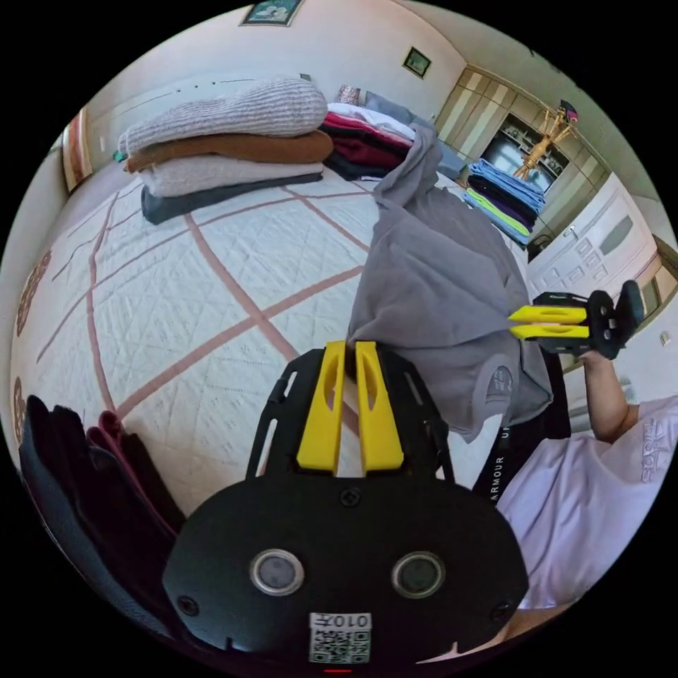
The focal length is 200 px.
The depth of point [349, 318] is 21.7 centimetres.
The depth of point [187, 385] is 14.9 centimetres.
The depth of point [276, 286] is 21.6 centimetres.
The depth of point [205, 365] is 16.1 centimetres.
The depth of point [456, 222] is 45.9 centimetres.
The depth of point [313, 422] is 7.5 centimetres.
